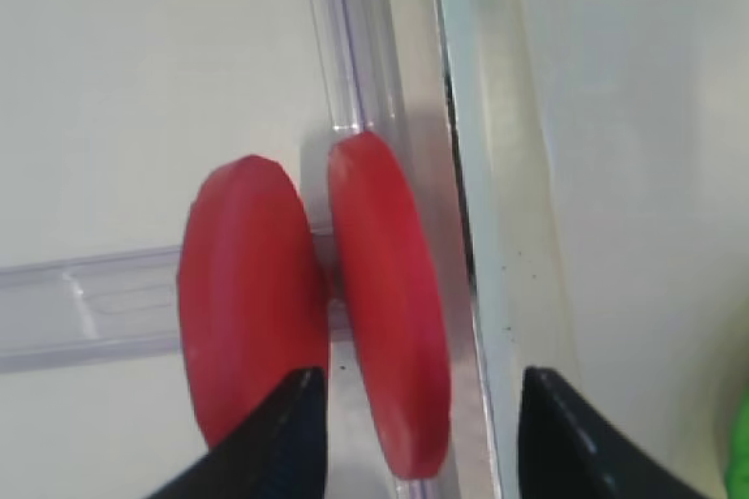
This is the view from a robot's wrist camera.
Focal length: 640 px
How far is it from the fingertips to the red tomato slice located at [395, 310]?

Roughly 0.7 in.

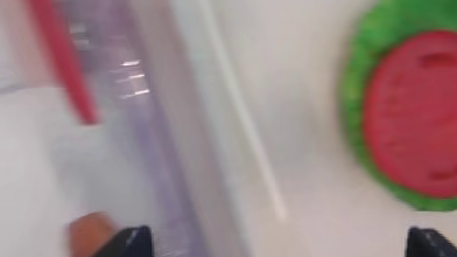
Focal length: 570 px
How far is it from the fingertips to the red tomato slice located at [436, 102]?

Roughly 7.6 in.

